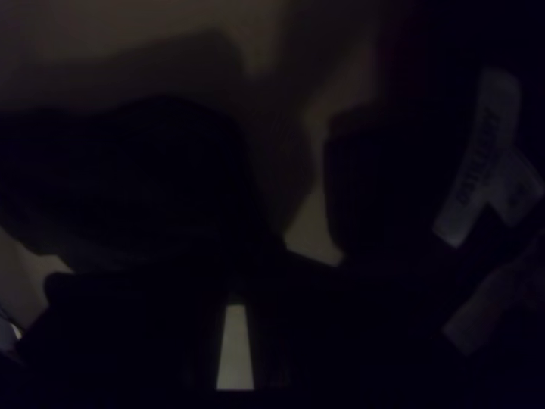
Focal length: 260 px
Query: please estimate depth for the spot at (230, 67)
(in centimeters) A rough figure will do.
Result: approximately 12 centimetres
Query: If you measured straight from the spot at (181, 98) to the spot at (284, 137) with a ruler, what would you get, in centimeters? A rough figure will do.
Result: approximately 6 centimetres
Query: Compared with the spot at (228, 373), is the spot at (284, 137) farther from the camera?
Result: no
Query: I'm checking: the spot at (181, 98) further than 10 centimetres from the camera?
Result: yes
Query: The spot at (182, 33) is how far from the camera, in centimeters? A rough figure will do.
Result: approximately 12 centimetres
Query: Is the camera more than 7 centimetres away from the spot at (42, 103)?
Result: yes
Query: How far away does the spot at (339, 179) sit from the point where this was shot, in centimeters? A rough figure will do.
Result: approximately 14 centimetres
